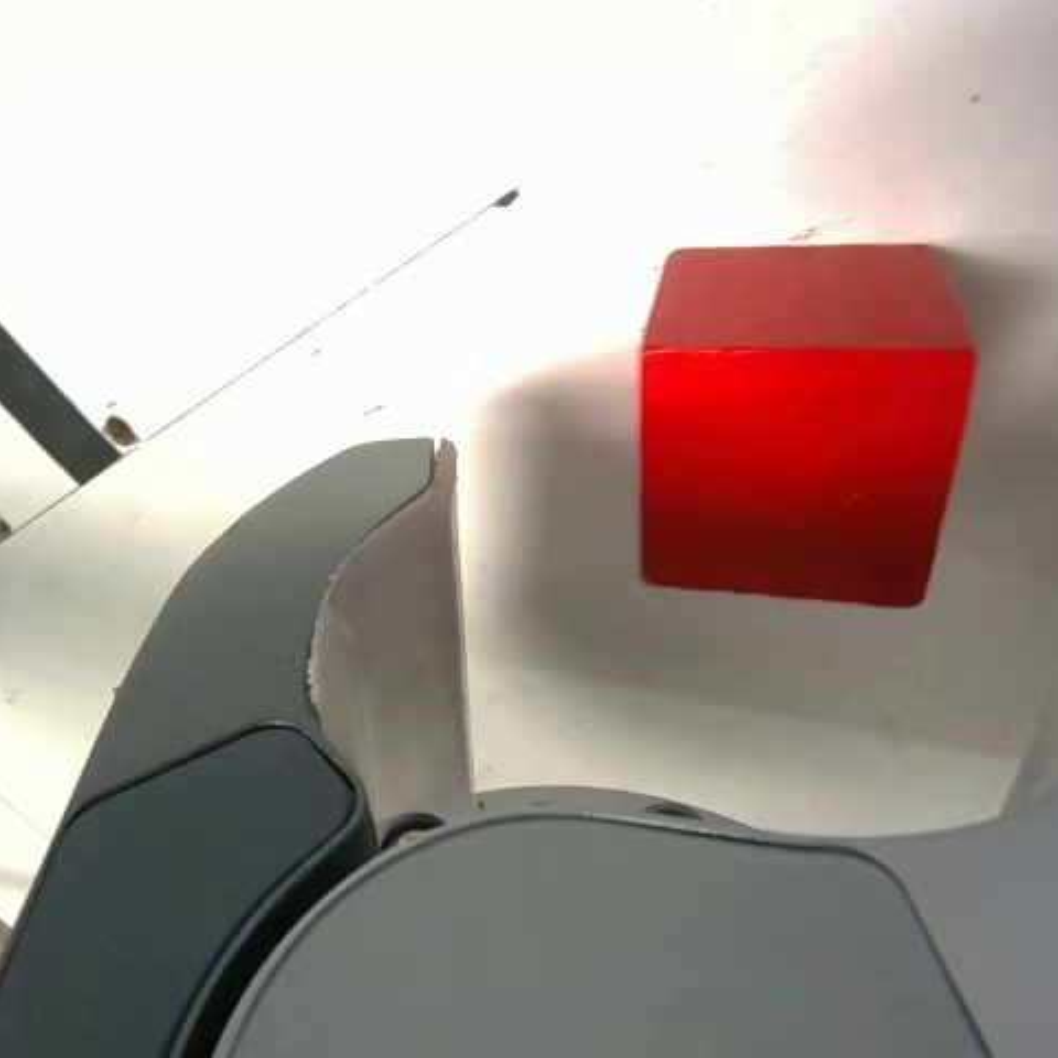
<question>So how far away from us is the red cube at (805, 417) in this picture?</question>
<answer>10cm.</answer>
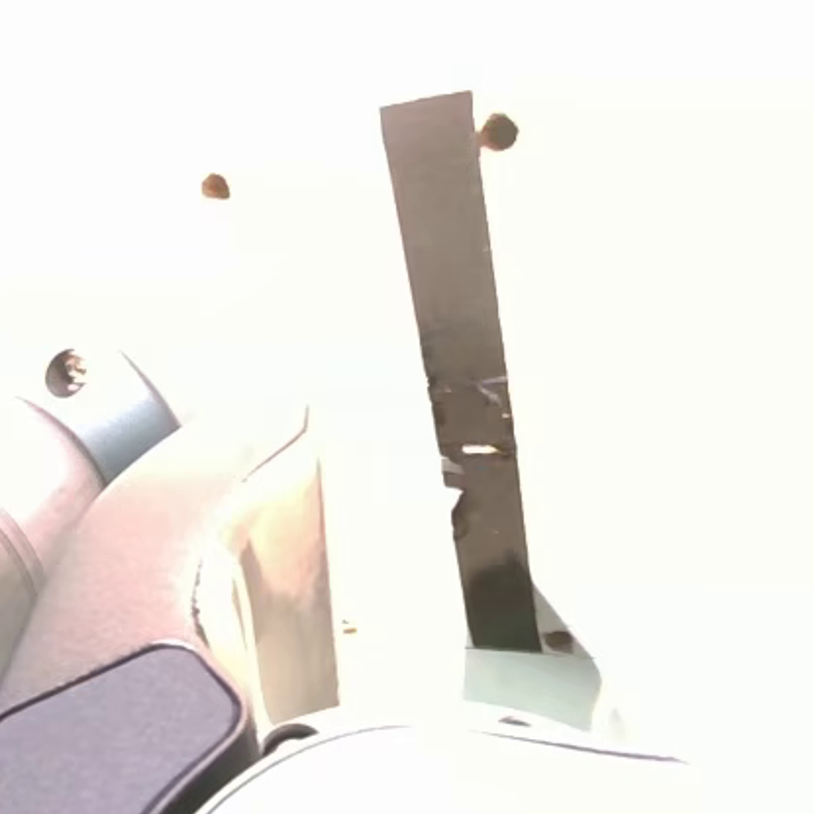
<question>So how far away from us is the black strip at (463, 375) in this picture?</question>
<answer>18cm.</answer>
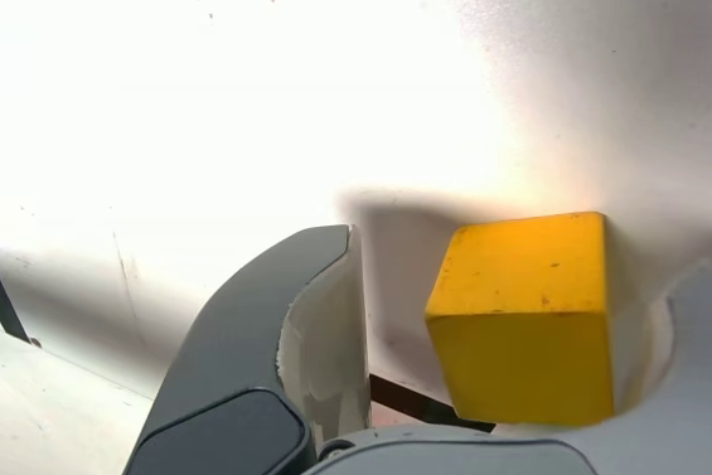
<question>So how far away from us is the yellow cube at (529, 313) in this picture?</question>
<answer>11cm.</answer>
